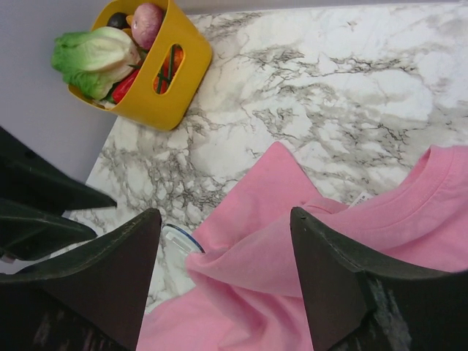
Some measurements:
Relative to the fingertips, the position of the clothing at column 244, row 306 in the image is lower.
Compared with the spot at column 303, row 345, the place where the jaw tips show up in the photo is higher.
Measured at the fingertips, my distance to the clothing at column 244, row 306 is 16 centimetres.
